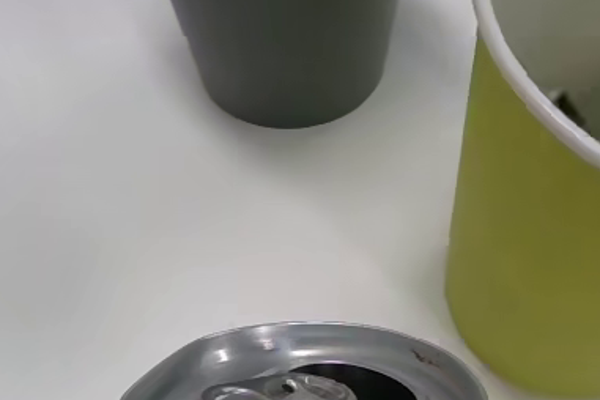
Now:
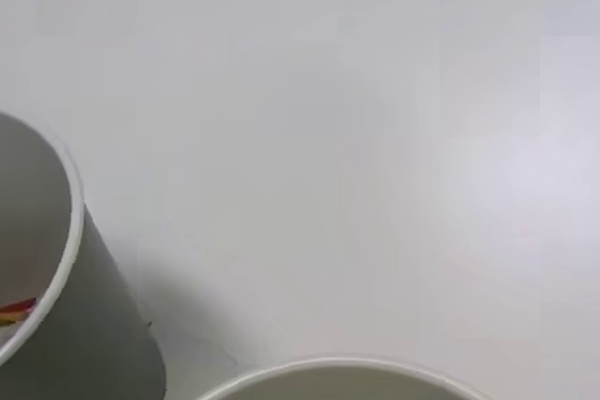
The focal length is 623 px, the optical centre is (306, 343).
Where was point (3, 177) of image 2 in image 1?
out of view
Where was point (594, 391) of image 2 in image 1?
out of view
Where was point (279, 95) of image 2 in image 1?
out of view
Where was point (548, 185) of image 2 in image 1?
out of view
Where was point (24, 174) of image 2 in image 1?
out of view
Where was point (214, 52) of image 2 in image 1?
out of view
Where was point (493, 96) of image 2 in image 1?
out of view
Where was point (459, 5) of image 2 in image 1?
out of view
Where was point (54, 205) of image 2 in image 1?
out of view
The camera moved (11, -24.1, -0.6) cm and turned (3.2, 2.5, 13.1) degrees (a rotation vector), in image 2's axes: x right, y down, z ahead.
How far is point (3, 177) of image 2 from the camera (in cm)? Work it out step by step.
In image 1: out of view, so can't triangulate
Estimated depth ≈ 41.0 cm
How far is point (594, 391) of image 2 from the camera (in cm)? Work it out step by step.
In image 1: out of view, so can't triangulate
Estimated depth ≈ 48.5 cm
